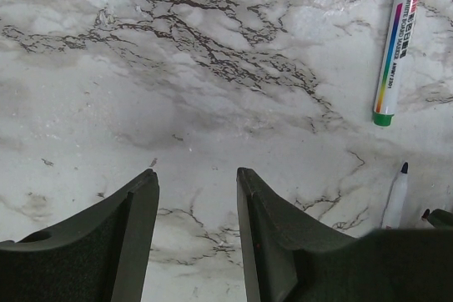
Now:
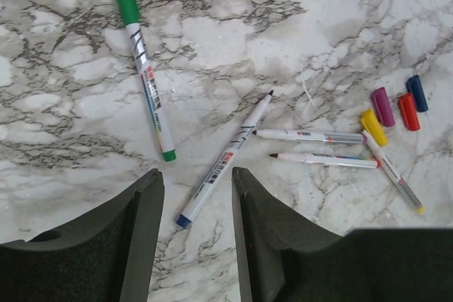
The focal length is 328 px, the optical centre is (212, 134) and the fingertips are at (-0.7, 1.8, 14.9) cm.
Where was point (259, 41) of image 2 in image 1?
out of view
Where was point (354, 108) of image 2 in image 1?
out of view
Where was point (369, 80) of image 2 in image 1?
out of view
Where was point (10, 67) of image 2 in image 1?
out of view
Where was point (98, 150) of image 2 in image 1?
[287, 80]
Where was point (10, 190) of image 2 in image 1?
[179, 89]
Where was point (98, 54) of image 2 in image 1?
out of view
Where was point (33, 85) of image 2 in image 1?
out of view
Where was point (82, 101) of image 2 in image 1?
[297, 11]
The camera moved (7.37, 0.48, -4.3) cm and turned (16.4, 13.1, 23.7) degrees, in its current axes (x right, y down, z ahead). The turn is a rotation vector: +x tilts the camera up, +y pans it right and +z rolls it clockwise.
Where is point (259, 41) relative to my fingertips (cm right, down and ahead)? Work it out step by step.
In image 1: out of view, so can't triangulate
Estimated depth ~ 28.0 cm
Right of the camera = (x - centre x) * depth / focal length = (259 - 212) * 28.0 / 328 = 4.0 cm
Down from the camera = (y - centre y) * depth / focal length = (41 - 134) * 28.0 / 328 = -7.9 cm
Offset = (right, down, depth) - fingertips = (4.0, -7.9, 28.0) - (-0.7, 1.8, 14.9) = (4.7, -9.7, 13.1) cm
If I closed now, would that point be between the fingertips? no
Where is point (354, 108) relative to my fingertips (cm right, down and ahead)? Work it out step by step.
In image 1: out of view, so can't triangulate
Estimated depth ~ 32.9 cm
Right of the camera ~ 14.4 cm
Down from the camera ~ -2.7 cm
Offset = (right, down, depth) - fingertips = (14.4, -2.7, 32.9) - (-0.7, 1.8, 14.9) = (15.1, -4.5, 18.0) cm
If I closed now, would that point be between the fingertips? no
